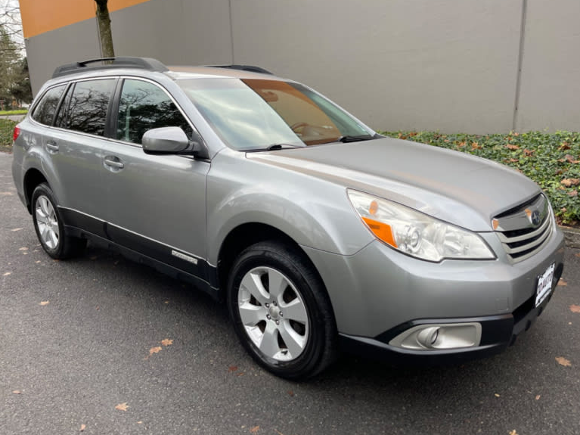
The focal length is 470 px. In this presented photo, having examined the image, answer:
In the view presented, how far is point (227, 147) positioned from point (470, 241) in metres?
1.51

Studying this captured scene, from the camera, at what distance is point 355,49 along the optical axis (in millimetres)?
9466

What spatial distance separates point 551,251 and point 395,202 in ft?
3.25

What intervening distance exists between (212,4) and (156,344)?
1079 centimetres

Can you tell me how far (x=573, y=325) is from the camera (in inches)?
128

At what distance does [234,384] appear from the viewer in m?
2.70

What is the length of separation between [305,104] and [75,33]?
16.7 meters

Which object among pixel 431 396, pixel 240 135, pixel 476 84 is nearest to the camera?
pixel 431 396

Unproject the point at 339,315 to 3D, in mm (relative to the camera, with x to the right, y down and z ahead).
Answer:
(241, 482, 2323)

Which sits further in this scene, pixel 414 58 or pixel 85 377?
pixel 414 58

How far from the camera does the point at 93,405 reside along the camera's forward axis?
2543mm

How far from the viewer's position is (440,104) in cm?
852

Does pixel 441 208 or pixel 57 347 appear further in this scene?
pixel 57 347

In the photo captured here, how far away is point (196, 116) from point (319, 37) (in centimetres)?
766

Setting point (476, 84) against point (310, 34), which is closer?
point (476, 84)

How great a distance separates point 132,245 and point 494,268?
8.29 ft

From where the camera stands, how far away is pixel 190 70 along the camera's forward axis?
3556 millimetres

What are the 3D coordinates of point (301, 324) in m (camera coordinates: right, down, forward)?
(0.06, 0.59, 2.64)

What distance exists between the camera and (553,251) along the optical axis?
2.57 metres

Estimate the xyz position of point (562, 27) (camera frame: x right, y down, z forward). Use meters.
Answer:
(4.04, -2.81, 6.99)

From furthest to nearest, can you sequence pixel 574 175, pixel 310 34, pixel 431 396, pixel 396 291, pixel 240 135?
pixel 310 34 > pixel 574 175 > pixel 240 135 > pixel 431 396 > pixel 396 291

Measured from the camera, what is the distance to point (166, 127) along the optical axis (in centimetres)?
295

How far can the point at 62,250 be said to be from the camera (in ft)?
14.9
